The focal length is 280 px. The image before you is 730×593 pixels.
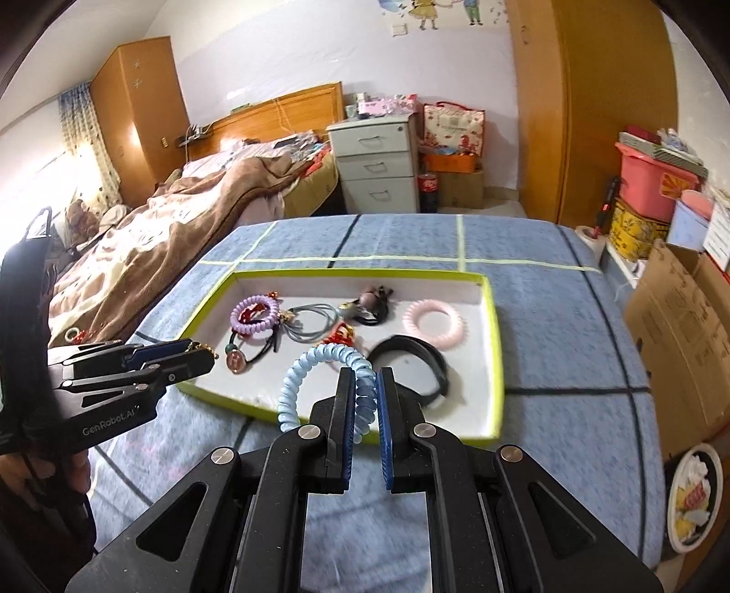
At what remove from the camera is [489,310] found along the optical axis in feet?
0.673

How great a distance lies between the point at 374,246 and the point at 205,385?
254 millimetres

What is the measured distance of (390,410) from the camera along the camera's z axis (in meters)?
0.086

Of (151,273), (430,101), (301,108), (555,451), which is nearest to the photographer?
(555,451)

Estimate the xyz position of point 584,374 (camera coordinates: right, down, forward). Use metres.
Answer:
(0.178, 0.055, 0.169)

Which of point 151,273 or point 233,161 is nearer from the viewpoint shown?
point 151,273

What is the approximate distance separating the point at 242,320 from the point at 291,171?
110.5 cm

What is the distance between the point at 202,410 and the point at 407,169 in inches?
51.58

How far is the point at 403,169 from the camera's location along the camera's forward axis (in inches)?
48.21

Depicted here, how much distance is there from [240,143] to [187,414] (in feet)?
6.464

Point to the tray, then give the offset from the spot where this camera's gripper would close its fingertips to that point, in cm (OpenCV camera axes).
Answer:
(495, 365), offset (8.6, 0.2, 3.8)

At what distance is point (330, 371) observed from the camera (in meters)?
0.219

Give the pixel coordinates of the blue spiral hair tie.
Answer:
[320, 365]

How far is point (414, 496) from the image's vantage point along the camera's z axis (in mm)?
140

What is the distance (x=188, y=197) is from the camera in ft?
3.823

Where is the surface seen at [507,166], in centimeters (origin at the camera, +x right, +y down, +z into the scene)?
(88.9, -86.4, 141.2)

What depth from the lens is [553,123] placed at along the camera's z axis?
2.220 feet

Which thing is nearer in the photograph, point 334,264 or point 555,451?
point 555,451

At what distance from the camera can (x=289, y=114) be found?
4.783ft
